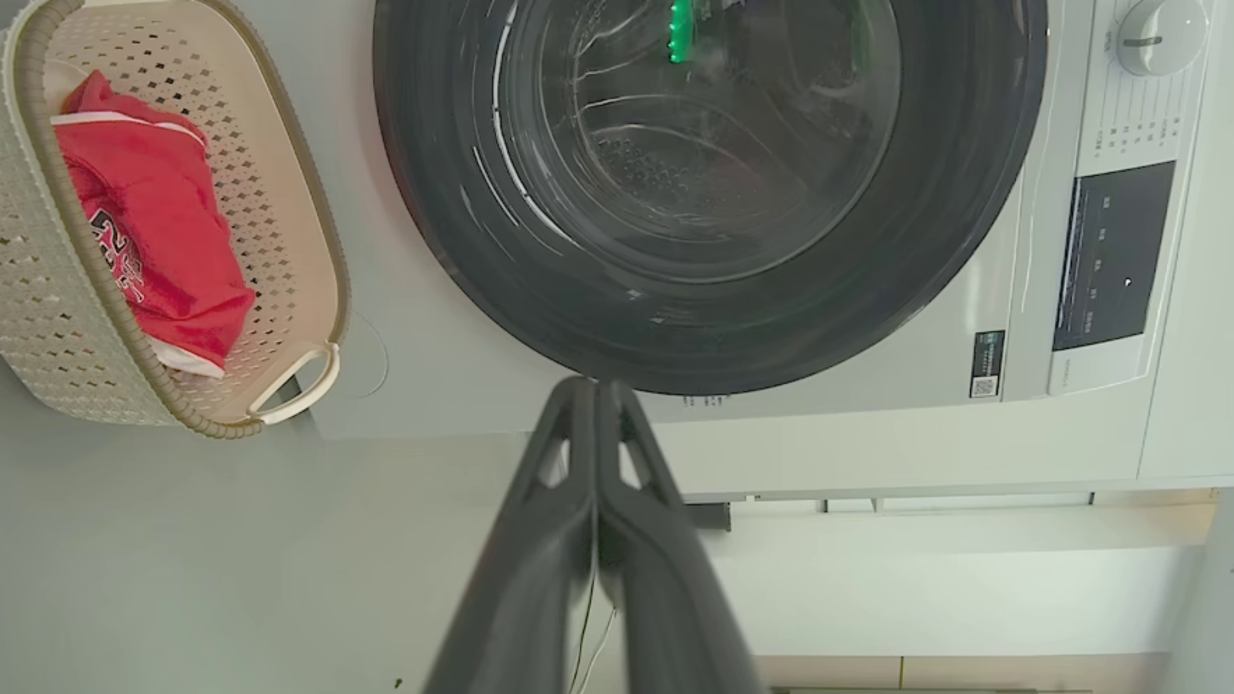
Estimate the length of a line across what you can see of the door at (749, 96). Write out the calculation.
Actual size ~ 43.5 cm
Opposite edges: (375, 96), (1039, 96)
Apparent size = 1039 - 375 = 664 px
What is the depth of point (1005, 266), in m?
0.530
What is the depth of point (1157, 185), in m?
0.502
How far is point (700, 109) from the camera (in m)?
0.512
